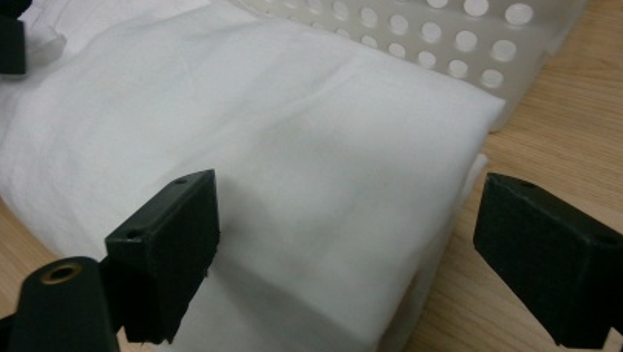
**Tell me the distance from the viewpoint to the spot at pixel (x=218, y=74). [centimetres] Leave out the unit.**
13.6

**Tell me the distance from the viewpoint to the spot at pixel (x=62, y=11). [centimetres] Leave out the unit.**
17.2

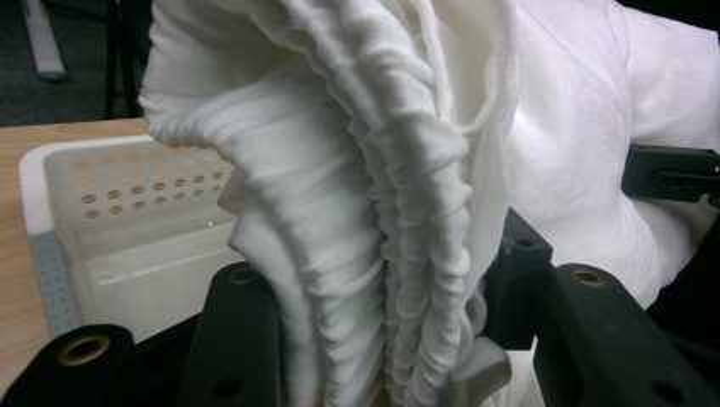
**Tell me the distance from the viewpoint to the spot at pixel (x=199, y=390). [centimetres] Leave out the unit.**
4.8

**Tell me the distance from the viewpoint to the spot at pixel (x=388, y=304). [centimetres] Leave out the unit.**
7.6

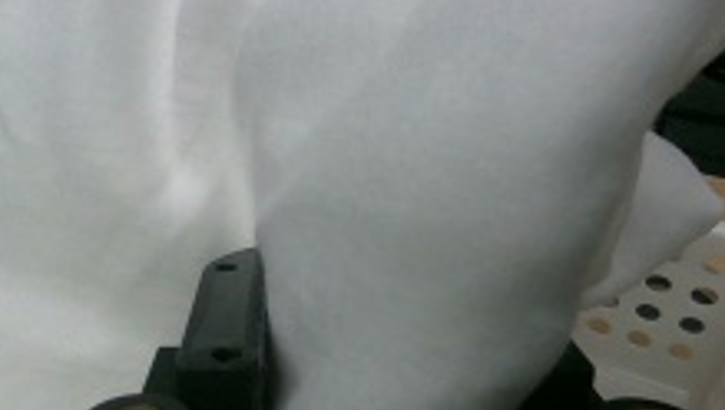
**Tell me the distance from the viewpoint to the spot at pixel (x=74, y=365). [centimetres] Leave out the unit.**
9.9

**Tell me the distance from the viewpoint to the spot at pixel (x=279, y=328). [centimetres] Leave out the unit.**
8.4

